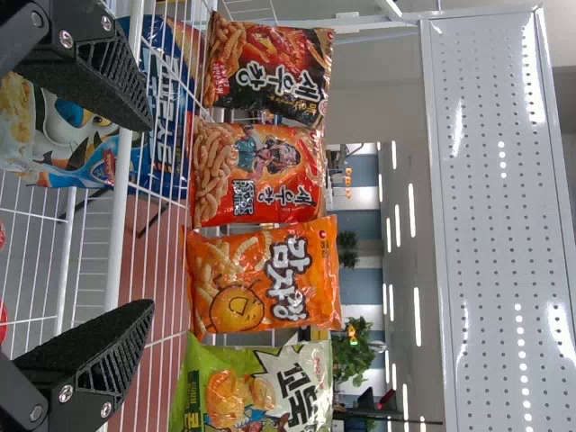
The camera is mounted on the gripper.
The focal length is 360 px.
How far off is the white perforated panel at column 495, row 216 from the spot at column 450, row 387?

approximately 24.9 centimeters

How far into the scene is the white perforated panel at column 495, row 216, counting from the camera?

approximately 51.2 centimeters

Distance from the spot at column 235, row 156 to the spot at column 38, row 408?

approximately 43.7 centimeters

Does the camera see the spot at column 235, row 156 at a greater distance than the spot at column 38, row 408?

yes

how far between the spot at column 225, row 365 and the spot at column 254, row 301

approximately 9.3 centimeters

Not the pixel distance, the real one: how far is the spot at column 241, row 361 from the spot at column 507, row 22?

approximately 66.6 centimeters

Depth to the spot at column 254, row 301, please.

approximately 47.8 centimeters

Need to know the nearer one: the spot at column 507, row 22 or the spot at column 450, row 387.

the spot at column 450, row 387

